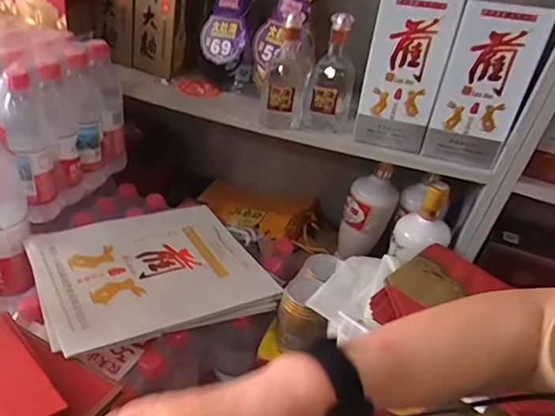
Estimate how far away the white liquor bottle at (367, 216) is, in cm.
88.4
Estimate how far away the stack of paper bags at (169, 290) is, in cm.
68.1
